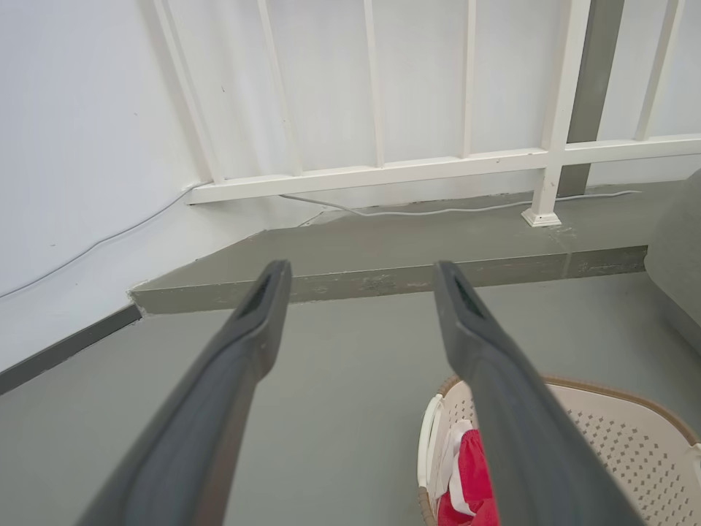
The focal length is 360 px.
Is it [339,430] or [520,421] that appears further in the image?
[339,430]

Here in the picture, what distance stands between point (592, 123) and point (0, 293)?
1.443m

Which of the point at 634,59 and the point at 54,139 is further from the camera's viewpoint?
the point at 634,59

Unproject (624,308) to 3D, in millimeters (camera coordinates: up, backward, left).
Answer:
(-94, -724, -562)

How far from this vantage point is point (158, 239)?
0.848 metres

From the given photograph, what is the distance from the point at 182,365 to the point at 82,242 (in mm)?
337

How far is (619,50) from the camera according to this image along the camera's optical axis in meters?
0.844

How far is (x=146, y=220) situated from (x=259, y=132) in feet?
1.124

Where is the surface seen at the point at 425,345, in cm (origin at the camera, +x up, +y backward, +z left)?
(-16.3, -71.0, -14.7)

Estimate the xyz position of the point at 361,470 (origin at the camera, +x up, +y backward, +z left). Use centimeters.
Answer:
(-30.6, -53.1, -1.6)

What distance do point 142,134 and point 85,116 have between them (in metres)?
0.104

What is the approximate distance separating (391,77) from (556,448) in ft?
2.752

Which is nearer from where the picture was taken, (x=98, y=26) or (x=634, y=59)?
(x=98, y=26)

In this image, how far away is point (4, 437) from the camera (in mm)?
638

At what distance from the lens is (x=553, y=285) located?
2.650 feet

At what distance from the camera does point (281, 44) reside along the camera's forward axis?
2.360ft

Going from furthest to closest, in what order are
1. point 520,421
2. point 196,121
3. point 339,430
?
point 196,121
point 339,430
point 520,421

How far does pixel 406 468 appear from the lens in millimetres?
527

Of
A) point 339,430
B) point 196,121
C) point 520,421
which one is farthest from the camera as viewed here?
point 196,121

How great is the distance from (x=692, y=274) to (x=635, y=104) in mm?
620

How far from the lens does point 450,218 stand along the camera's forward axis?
969mm

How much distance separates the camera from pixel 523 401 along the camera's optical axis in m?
0.070

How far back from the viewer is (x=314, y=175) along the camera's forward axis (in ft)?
2.716
